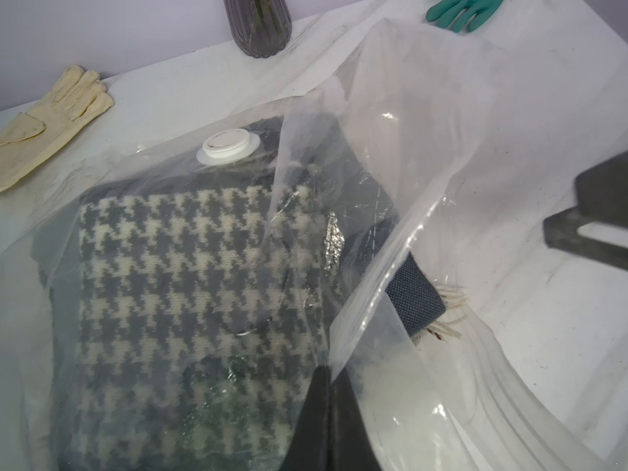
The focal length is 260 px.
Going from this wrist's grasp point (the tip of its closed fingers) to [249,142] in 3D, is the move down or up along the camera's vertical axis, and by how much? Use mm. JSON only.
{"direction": "up", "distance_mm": 121}

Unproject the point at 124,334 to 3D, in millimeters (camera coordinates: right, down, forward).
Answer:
(-135, 66, 202)

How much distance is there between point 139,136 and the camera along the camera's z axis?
44.9cm

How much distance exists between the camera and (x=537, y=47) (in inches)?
15.66

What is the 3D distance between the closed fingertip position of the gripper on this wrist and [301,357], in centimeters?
9.1

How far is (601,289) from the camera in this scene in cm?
27.2

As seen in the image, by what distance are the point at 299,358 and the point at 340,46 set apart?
48.0cm

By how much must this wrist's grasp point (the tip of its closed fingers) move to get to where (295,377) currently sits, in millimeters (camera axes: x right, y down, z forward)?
(-20, 40, 84)

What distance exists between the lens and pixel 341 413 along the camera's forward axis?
7.1 cm

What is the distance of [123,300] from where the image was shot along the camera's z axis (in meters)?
0.207

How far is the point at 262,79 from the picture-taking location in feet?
1.492

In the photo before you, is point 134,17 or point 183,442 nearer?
point 183,442

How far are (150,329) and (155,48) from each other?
0.509 m

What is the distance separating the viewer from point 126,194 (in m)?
0.215

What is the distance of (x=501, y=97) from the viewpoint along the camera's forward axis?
1.228 ft

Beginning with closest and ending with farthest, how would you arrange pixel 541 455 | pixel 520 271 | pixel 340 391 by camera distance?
pixel 340 391, pixel 541 455, pixel 520 271

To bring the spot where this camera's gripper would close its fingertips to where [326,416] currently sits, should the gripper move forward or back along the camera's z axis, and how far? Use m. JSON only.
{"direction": "back", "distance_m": 0.024}

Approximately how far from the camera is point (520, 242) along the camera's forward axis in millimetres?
302

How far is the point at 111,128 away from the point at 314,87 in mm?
343

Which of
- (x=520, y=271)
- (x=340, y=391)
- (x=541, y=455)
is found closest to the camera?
(x=340, y=391)

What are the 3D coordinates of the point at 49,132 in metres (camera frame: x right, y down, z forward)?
(-0.437, -0.161, 0.471)

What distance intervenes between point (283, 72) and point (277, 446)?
0.481 meters

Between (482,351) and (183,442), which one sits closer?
(183,442)

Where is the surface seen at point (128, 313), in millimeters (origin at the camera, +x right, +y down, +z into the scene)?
(-134, 53, 204)

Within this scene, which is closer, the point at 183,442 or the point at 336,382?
the point at 336,382

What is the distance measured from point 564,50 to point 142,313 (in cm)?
65.2

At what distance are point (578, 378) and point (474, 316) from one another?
0.361ft
